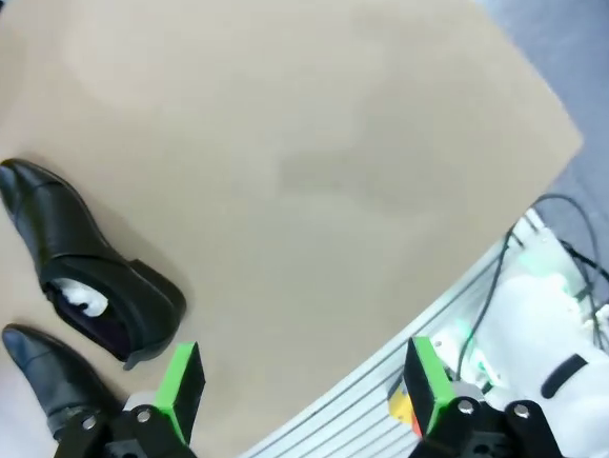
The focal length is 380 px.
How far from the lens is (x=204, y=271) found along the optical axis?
366 millimetres

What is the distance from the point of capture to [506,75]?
299 mm

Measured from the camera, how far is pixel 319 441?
0.59m

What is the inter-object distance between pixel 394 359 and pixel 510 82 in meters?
0.41

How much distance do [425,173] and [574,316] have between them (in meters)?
0.28

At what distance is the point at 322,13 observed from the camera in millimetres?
295

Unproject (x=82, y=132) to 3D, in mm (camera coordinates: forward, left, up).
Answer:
(333, 224, 99)

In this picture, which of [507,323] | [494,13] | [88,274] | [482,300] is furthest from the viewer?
[494,13]

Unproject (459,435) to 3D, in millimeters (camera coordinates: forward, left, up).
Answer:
(78, -38, -50)

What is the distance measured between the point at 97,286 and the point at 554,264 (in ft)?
1.82

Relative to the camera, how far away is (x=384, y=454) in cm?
59.3

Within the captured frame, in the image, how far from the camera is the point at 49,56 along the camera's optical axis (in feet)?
1.02

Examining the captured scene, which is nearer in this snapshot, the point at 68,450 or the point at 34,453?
the point at 68,450

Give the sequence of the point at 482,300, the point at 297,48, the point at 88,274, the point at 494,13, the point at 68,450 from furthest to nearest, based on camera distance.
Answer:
1. the point at 494,13
2. the point at 482,300
3. the point at 297,48
4. the point at 88,274
5. the point at 68,450

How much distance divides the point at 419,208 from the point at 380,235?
1.70 inches

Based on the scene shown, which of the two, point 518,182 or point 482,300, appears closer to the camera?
point 518,182

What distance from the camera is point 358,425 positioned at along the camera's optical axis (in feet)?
1.89

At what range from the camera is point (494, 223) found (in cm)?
33.7

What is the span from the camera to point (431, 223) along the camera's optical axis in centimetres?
34.0

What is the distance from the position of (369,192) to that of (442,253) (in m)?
0.09

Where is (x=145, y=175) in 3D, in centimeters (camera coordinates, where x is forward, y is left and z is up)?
(34.3, 15.2, 5.2)

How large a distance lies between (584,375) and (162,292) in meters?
0.42

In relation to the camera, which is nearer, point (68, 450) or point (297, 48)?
point (68, 450)
